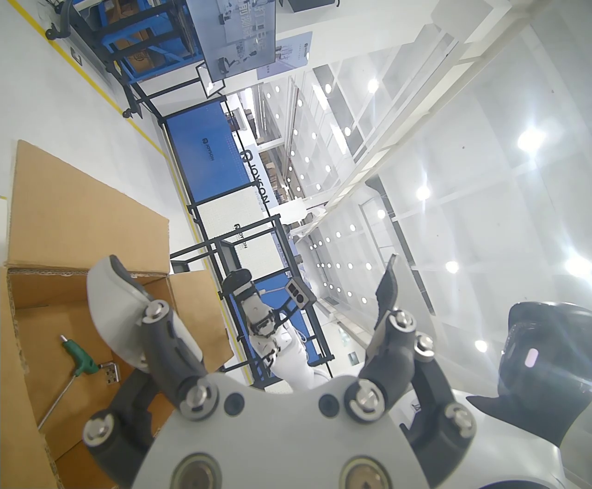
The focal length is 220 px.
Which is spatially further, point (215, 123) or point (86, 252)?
point (215, 123)

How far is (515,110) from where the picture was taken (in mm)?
3189

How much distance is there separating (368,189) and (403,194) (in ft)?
3.016

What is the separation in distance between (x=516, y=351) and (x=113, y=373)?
810mm

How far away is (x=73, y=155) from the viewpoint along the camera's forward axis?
1348 millimetres

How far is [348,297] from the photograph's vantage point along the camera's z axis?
651.5 cm

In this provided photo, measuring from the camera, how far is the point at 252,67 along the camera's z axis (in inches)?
97.97

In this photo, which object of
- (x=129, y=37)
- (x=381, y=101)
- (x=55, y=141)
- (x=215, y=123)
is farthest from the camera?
(x=381, y=101)

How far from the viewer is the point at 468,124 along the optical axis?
157.89 inches

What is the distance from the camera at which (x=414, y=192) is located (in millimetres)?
5553

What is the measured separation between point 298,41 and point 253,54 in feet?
3.713

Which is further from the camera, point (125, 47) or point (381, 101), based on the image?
point (381, 101)

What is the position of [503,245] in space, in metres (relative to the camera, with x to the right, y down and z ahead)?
(4.182, -0.063, 3.949)

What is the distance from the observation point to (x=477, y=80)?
3598mm

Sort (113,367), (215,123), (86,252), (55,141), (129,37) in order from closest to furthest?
(86,252), (113,367), (55,141), (129,37), (215,123)

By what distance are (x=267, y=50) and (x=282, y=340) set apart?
9.815 feet

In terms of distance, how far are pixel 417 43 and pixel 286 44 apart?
271.7 cm

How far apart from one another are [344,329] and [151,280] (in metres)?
6.244

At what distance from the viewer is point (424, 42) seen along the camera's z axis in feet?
12.046

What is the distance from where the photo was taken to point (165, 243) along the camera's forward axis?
450 millimetres

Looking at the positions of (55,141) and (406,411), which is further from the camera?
(55,141)

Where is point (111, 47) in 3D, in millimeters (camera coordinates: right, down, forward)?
(-1798, -2114, 2098)

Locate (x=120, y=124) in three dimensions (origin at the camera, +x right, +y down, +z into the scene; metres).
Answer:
(-1.617, -1.230, 2.104)
